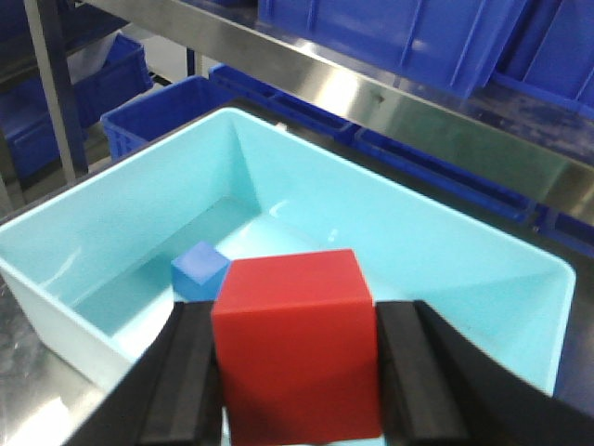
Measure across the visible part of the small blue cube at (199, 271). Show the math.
Actual span ≈ 4.5 cm
Edges: (181, 295), (217, 251)
Span in the image = √((217 − 181)² + (295 − 251)²) = 57 px
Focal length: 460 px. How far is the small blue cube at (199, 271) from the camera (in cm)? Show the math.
Depth = focal length × actual span / span in the image = 460 × 4.5 / 57 = 36.3 cm
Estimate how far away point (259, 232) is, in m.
0.447
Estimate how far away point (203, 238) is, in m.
0.430
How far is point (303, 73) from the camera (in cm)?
54.9
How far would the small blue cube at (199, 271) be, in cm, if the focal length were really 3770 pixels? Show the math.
Depth = focal length × actual span / span in the image = 3770 × 4.5 / 57 = 297.6 cm
